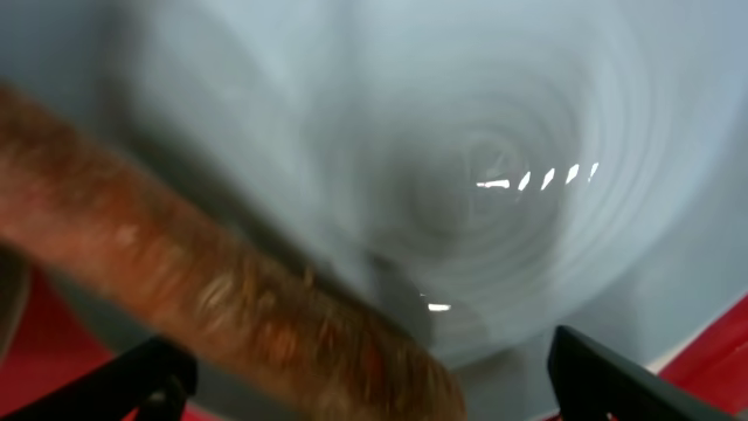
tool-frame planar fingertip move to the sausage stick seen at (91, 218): Left 42 millimetres, up 46 millimetres.
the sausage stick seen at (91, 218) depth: 57 millimetres.
